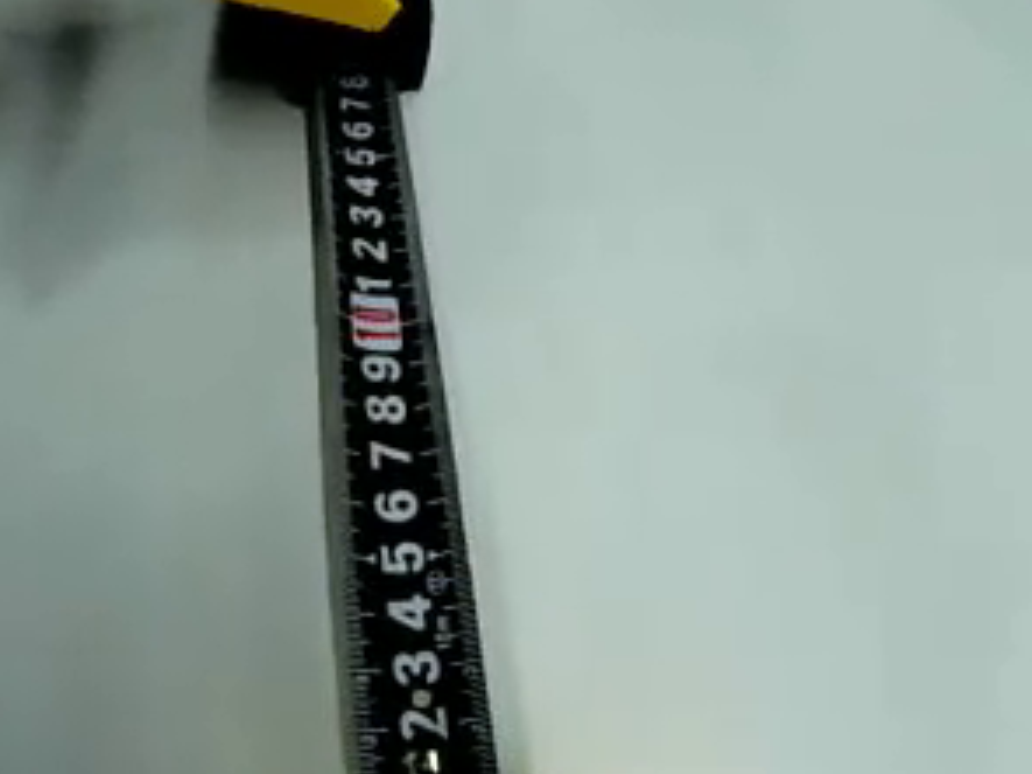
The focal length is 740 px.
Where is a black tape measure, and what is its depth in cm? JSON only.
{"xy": [425, 768], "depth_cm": 10.7}
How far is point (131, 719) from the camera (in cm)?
13.2
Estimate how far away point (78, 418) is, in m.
0.159
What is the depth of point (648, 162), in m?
0.173
